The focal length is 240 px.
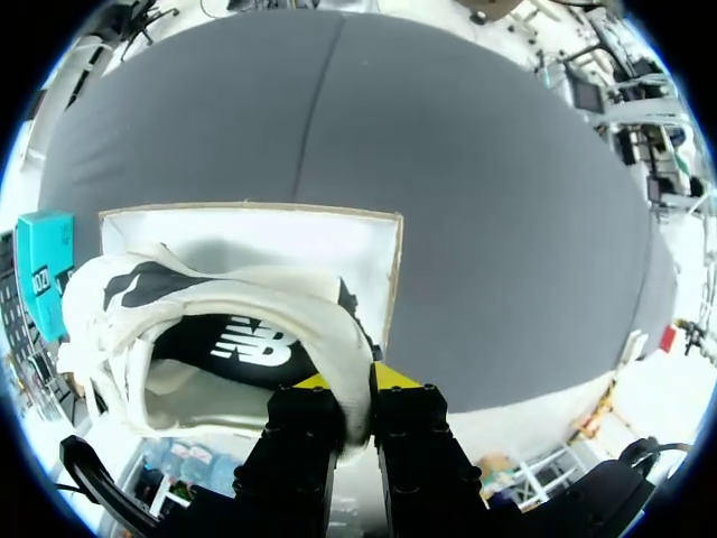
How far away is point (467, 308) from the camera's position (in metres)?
0.33

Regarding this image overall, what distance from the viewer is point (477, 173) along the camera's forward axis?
0.910 feet

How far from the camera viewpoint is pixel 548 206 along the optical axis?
0.29 meters

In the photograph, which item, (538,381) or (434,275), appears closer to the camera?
(434,275)

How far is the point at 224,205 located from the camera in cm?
25.8

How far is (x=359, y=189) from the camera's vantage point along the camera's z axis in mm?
274

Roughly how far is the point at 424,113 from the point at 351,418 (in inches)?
13.14

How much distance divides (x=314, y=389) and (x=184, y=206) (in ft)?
1.01

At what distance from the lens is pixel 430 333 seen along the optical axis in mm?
329

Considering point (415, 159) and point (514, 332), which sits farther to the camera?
point (514, 332)

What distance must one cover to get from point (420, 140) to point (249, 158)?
0.22 metres

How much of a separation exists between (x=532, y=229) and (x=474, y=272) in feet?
0.44

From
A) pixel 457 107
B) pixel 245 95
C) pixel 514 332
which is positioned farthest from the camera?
pixel 514 332

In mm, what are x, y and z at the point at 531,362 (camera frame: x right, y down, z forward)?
(357, 181, 371)

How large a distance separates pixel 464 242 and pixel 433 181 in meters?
0.09

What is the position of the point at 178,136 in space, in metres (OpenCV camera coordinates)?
(-0.269, -0.207, 0.228)

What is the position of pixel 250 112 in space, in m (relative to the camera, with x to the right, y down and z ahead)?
(-0.145, -0.217, 0.236)

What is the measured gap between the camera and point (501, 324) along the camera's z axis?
13.31 inches

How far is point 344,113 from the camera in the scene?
0.25 meters

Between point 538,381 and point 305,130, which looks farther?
point 538,381

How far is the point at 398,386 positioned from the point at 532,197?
370 mm

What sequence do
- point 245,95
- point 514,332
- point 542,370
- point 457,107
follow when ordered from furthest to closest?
point 542,370 > point 514,332 > point 457,107 > point 245,95

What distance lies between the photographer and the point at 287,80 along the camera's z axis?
0.23 meters
